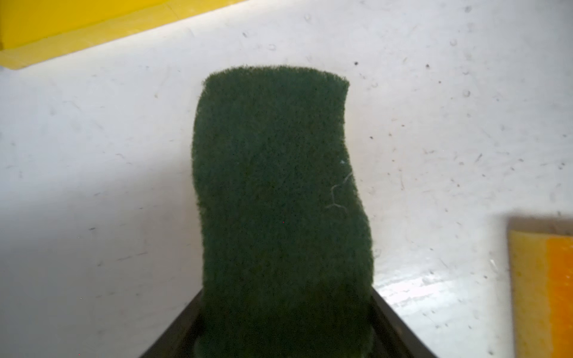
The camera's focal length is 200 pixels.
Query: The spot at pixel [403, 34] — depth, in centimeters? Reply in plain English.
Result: Measured from the camera, the spot at pixel [403, 34] is 11.6 cm away.
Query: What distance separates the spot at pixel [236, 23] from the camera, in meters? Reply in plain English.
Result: The spot at pixel [236, 23] has a depth from the camera of 0.123 m.
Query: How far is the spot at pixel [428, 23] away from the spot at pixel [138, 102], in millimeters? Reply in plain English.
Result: The distance separating the spot at pixel [428, 23] and the spot at pixel [138, 102] is roughly 175 mm.
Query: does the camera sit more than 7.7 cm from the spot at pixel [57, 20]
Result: yes
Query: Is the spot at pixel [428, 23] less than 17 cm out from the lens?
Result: yes
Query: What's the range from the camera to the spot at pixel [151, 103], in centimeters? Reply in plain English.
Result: The spot at pixel [151, 103] sits 12.0 cm from the camera.
